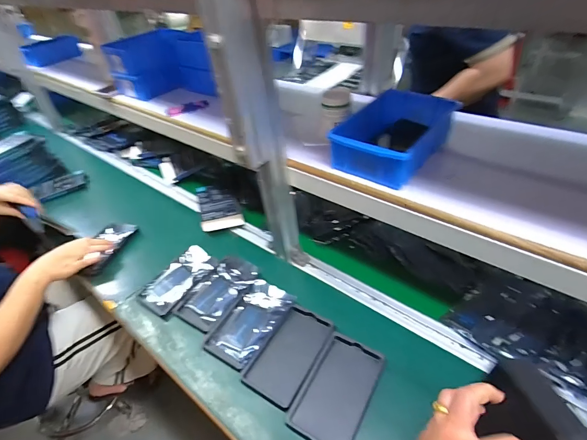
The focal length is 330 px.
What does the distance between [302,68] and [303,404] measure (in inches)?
59.74

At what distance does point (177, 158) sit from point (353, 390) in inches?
30.50

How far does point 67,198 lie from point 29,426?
74.9 cm

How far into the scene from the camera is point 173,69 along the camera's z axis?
2.933 feet

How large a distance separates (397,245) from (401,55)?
0.954 meters

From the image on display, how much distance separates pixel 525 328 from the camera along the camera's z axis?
53.5 centimetres

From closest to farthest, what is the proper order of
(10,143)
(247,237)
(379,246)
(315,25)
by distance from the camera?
(379,246) < (247,237) < (10,143) < (315,25)

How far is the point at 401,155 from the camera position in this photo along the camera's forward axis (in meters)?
0.445

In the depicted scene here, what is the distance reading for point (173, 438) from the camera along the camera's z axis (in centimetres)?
112.9

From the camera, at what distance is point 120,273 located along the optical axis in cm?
76.5

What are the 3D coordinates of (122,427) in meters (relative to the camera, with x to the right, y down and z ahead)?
(-0.589, 0.719, 1.126)

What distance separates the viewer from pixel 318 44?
1813 millimetres

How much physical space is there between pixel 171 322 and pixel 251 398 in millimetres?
217

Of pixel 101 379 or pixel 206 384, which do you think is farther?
pixel 101 379

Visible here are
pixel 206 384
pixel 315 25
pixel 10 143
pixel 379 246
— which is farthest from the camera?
pixel 315 25

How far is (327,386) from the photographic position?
0.503 meters

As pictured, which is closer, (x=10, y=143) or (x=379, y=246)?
(x=379, y=246)

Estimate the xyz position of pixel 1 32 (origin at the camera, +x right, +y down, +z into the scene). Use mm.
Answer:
(-960, -616, 1078)

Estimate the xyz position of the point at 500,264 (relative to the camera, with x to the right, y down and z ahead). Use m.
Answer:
(0.260, 0.056, 0.421)

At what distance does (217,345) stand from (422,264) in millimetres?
418

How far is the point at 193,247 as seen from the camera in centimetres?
75.1

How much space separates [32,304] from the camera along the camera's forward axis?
0.667 meters
